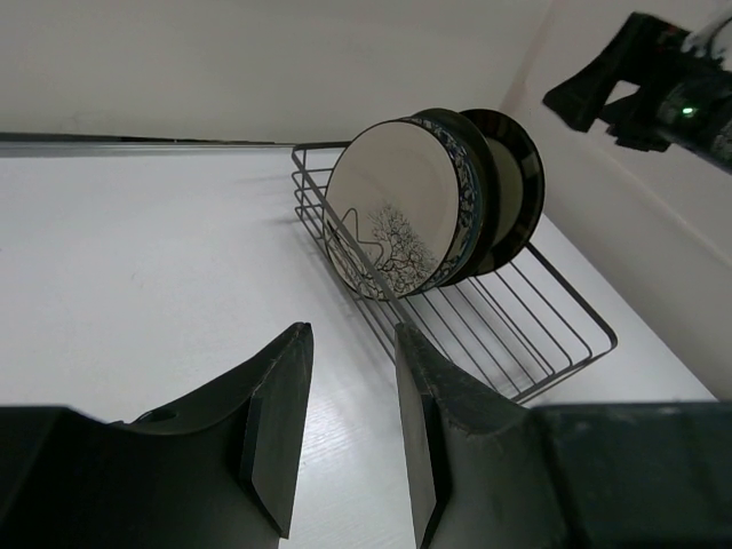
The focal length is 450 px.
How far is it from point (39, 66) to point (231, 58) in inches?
9.06

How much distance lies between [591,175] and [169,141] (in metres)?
0.744

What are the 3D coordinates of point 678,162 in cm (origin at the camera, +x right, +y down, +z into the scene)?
(50.1, -19.1, 71.6)

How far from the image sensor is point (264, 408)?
0.085 m

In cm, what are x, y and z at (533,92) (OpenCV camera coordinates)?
(33.8, -38.9, 91.4)

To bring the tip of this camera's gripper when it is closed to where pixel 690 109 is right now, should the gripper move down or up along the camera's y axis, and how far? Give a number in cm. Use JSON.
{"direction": "up", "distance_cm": 15.1}

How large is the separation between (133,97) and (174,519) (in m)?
0.687

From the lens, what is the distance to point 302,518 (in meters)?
0.385

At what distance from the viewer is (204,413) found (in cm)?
7.4

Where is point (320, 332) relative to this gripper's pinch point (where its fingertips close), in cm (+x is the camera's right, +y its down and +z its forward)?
(-5.1, 4.3, 37.2)

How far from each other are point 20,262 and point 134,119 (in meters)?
0.275

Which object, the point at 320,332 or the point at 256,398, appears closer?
the point at 256,398

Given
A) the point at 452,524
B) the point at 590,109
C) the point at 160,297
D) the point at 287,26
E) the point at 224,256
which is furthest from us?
the point at 287,26

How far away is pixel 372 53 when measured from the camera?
725 millimetres

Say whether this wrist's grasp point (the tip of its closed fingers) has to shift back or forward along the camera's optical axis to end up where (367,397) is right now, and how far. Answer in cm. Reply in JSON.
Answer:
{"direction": "forward", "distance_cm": 33.6}

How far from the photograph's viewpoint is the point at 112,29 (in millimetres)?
537

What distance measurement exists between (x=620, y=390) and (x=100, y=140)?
0.814m

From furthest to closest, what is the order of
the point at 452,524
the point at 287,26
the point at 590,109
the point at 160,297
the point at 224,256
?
the point at 287,26, the point at 224,256, the point at 160,297, the point at 590,109, the point at 452,524

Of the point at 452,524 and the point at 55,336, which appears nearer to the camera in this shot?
the point at 452,524

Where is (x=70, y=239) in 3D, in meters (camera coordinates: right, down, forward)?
(-0.331, -0.046, 0.491)

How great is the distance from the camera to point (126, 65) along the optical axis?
573 mm

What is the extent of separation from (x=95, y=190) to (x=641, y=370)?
31.53 inches

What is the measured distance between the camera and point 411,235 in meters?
0.508

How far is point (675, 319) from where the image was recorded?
763 millimetres

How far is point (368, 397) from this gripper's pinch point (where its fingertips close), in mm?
354

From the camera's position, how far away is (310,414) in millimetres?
450

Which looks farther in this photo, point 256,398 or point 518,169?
point 518,169
